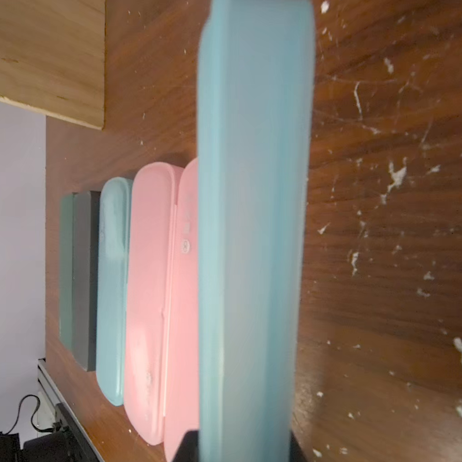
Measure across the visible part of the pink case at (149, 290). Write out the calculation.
Real size ≈ 21.9 cm
Endpoints: (138, 433), (159, 162)
Size in the image = √((159 − 138)² + (433 − 162)²) = 272 px
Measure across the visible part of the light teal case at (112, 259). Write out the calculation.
Real size ≈ 21.9 cm
Endpoints: (107, 399), (116, 177)
Size in the image = √((116 − 107)² + (399 − 177)²) = 222 px
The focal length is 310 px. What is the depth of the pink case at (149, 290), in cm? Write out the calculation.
Depth = focal length × real size ÷ size in the image = 310 × 21.9 ÷ 272 = 25.0 cm
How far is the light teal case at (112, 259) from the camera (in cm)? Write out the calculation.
Depth = focal length × real size ÷ size in the image = 310 × 21.9 ÷ 222 = 30.6 cm
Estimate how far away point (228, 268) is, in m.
0.054
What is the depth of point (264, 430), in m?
0.059
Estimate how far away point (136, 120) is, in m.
0.313
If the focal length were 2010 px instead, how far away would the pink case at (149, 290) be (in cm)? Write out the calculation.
Depth = focal length × real size ÷ size in the image = 2010 × 21.9 ÷ 272 = 161.8 cm
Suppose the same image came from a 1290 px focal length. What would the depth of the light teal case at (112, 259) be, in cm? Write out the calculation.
Depth = focal length × real size ÷ size in the image = 1290 × 21.9 ÷ 222 = 127.3 cm
